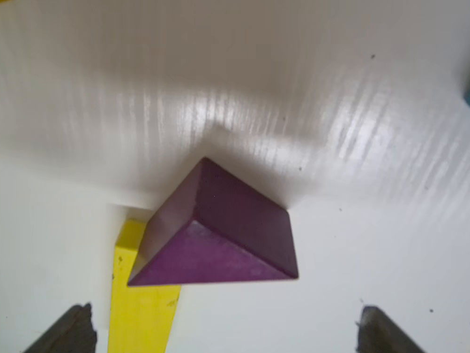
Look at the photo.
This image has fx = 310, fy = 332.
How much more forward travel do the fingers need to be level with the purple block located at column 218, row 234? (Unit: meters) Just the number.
0.009
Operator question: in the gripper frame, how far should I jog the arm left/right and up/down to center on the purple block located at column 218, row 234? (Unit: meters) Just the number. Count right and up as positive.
[-0.002, 0.024]
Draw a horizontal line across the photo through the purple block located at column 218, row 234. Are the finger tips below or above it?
below
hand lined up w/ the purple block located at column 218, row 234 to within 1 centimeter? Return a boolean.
false
